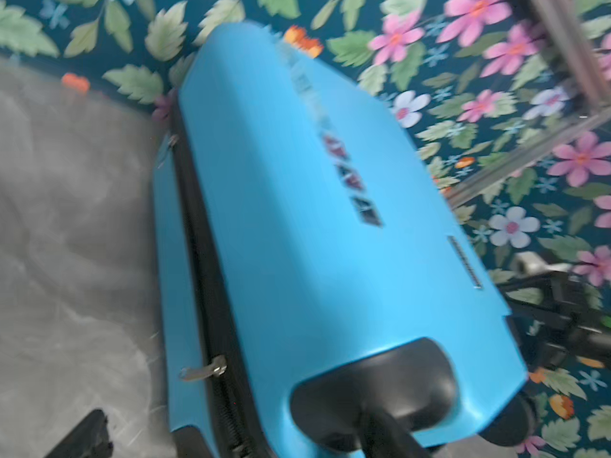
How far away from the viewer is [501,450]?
0.667 m

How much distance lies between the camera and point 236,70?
0.846 ft

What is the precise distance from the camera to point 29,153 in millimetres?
286

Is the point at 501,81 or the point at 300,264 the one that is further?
the point at 501,81

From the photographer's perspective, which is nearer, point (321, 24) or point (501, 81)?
point (321, 24)

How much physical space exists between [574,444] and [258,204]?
790 mm

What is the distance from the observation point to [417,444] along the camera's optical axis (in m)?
0.079

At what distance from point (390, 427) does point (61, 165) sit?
0.376 metres

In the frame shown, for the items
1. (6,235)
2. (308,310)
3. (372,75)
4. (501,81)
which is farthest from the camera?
(501,81)

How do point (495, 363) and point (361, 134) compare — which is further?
point (361, 134)

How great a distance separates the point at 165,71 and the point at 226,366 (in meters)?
0.395

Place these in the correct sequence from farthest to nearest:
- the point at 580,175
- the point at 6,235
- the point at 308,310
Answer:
1. the point at 580,175
2. the point at 6,235
3. the point at 308,310

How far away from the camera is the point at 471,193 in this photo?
34.05 inches

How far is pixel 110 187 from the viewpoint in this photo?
0.335 meters

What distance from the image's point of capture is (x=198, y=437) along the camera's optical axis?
21.3 cm

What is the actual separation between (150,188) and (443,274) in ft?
1.069

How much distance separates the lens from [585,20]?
58.7 cm

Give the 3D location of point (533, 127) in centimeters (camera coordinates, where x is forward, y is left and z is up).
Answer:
(78.0, -45.9, 19.3)

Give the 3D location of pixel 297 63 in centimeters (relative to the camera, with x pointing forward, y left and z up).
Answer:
(30.5, 1.1, 14.2)

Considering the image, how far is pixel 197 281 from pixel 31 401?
153 millimetres

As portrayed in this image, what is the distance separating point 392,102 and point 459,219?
0.398 meters

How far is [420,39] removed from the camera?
1.731 ft

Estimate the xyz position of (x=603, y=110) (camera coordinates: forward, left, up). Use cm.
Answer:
(75.0, -55.4, 21.0)
